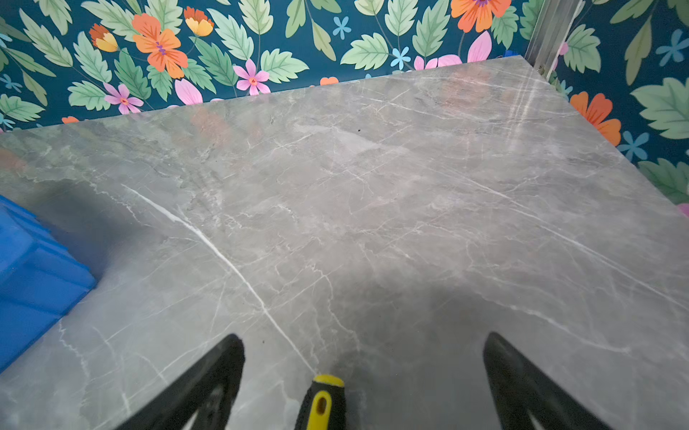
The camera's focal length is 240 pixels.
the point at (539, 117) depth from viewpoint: 271 mm.
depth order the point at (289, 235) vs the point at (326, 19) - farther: The point at (326, 19).
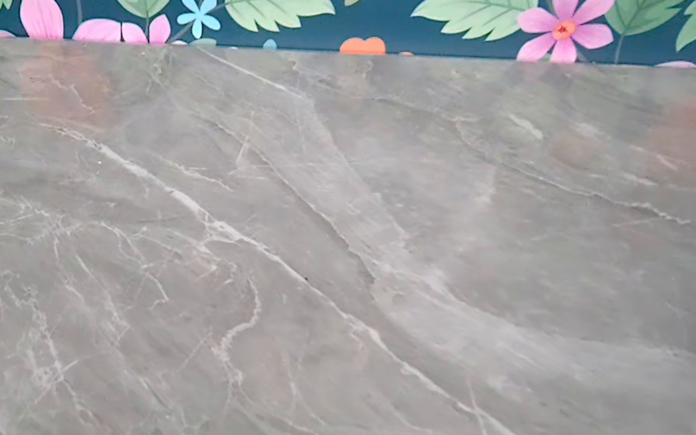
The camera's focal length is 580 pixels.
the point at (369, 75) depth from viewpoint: 417 mm.
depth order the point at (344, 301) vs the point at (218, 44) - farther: The point at (218, 44).
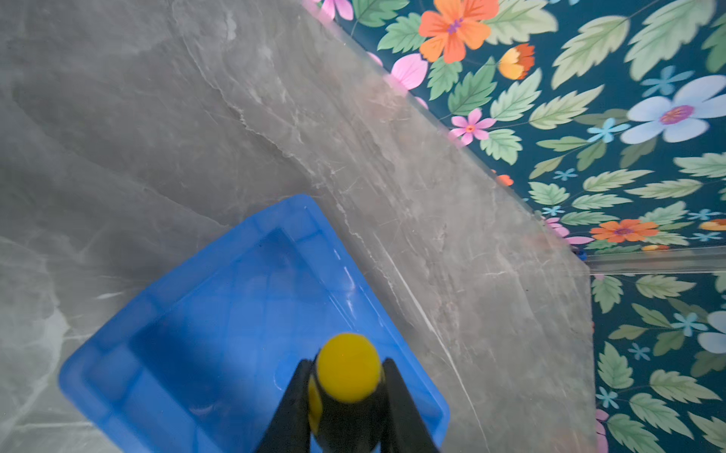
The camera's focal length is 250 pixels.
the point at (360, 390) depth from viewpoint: 64 mm.
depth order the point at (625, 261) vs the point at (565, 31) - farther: The point at (625, 261).
